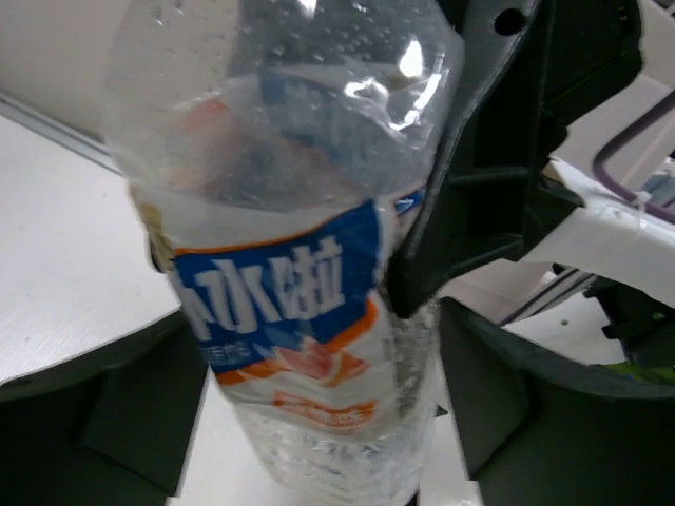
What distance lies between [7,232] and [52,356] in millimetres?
174

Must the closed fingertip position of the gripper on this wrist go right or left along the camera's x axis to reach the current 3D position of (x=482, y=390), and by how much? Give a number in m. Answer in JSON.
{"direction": "right", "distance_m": 0.040}

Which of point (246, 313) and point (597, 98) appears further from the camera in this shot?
point (597, 98)

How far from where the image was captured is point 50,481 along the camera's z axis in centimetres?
6.8

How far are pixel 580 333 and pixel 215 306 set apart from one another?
0.419 m

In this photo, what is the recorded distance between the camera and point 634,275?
30.7 cm

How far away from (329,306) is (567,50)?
0.180 meters

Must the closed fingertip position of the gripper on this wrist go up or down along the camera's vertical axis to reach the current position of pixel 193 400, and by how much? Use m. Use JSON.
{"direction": "down", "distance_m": 0.027}

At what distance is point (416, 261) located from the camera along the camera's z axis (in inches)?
2.99

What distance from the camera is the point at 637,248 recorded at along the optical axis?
28.7cm

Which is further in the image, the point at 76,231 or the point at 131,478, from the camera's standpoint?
the point at 76,231

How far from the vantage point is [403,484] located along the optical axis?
0.436 ft

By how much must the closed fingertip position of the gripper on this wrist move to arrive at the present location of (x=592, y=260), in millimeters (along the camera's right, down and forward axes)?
(183, -15, 139)

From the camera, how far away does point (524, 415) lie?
0.077 m

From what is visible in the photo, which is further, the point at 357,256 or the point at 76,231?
the point at 76,231

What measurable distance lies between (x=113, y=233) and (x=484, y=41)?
22.44 inches

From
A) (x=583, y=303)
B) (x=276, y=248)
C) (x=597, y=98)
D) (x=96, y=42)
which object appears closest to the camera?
(x=276, y=248)

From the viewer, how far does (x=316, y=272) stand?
6.5cm

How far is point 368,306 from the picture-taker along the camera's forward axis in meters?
0.070

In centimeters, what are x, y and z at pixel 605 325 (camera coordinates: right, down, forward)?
(25.2, 6.3, 38.8)

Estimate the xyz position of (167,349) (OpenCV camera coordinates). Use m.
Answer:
(-0.046, 0.024, 0.109)

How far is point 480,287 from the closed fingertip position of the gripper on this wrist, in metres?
0.703

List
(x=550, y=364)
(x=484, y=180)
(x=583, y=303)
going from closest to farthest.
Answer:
(x=550, y=364), (x=484, y=180), (x=583, y=303)

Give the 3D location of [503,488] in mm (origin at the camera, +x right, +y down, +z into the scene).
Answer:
(35, 50, 88)

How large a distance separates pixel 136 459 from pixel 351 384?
0.054m

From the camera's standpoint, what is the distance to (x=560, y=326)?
413 millimetres

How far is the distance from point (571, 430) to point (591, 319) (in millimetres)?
397
